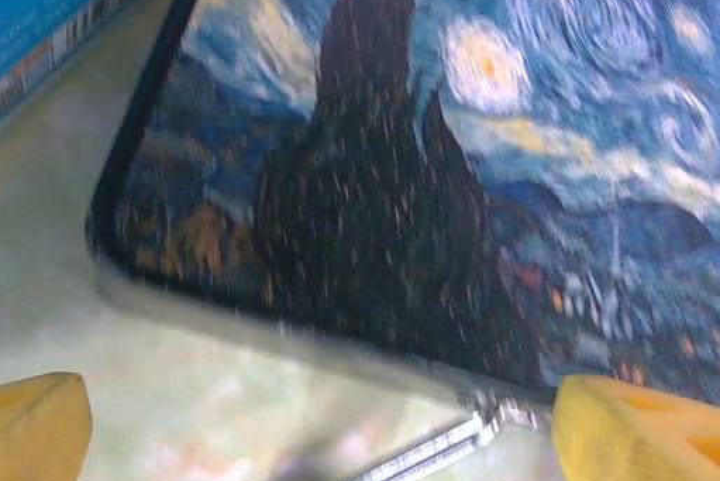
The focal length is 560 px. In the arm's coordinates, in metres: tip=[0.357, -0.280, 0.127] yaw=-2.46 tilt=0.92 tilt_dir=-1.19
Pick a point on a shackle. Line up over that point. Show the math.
Shackle: at (427, 463)
Where the gripper would land: (204, 380)
Error right in the image ≈ 0.089 m
Error up in the image ≈ -0.028 m
Image right, in the arm's axes = (cos(yaw), sin(yaw)) = (cos(-2.46), sin(-2.46)) = (-0.777, -0.630)
Image up, in the arm's axes = (-sin(yaw), cos(yaw)) = (0.630, -0.777)
Move = error right × image right + error up × image up = 0.089 × (-0.777, -0.630) + (-0.028) × (0.630, -0.777) = (-0.087, -0.034) m
New position = tip + move = (0.357, -0.280) + (-0.087, -0.034) = (0.270, -0.314) m
Distance to move = √((-0.087)² + (-0.034)²) = 0.093 m
Lined up to begin with (within 0.02 m)? 0.093 ≥ 0.02, so no
